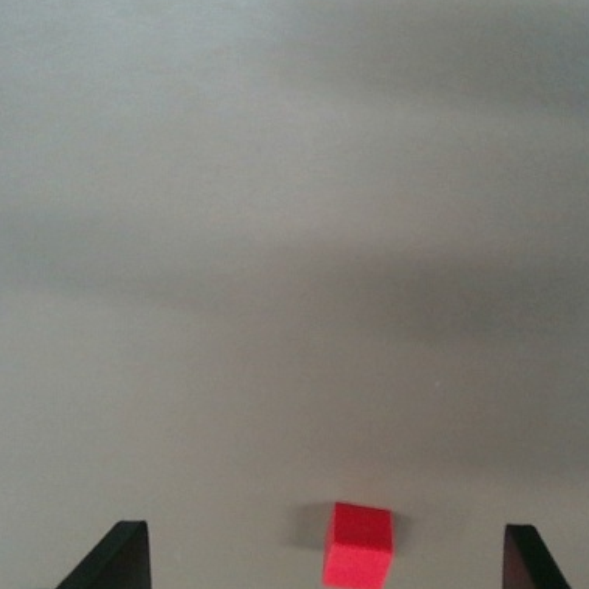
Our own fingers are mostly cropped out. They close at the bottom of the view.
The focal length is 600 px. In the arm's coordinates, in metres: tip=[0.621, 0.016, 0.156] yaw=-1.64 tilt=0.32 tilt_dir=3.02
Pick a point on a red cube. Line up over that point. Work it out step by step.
Red cube: pixel (358, 538)
Going straight down, the gripper lands at: (349, 332)
Error right in the picture ≈ 0.002 m
Error up in the picture ≈ -0.125 m
Picture right, in the arm's axes = (cos(yaw), sin(yaw)) = (cos(-1.64), sin(-1.64)) = (-0.069, -0.998)
Picture up, in the arm's axes = (-sin(yaw), cos(yaw)) = (0.998, -0.069)
Move = error right × picture right + error up × picture up = 0.002 × (-0.069, -0.998) + (-0.125) × (0.998, -0.069) = (-0.125, 0.007) m
New position = tip + move = (0.621, 0.016) + (-0.125, 0.007) = (0.496, 0.023) m
Length of the move = √((-0.125)² + 0.007²) = 0.125 m
Lined up before moving (within 0.02 m)? 0.125 ≥ 0.02, so no
